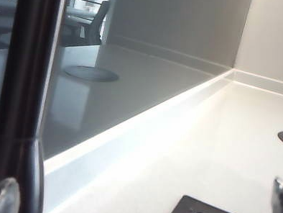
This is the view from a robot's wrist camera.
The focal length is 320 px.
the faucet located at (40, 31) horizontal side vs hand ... left
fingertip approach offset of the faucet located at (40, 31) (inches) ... 3.6
